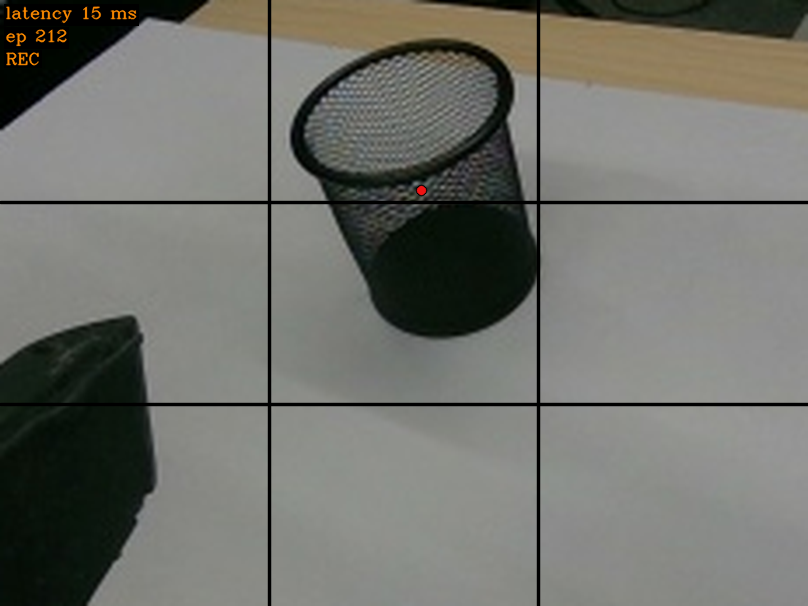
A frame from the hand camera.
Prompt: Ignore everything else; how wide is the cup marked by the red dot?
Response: 7.6 centimetres

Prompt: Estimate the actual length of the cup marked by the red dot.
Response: 12.6 centimetres

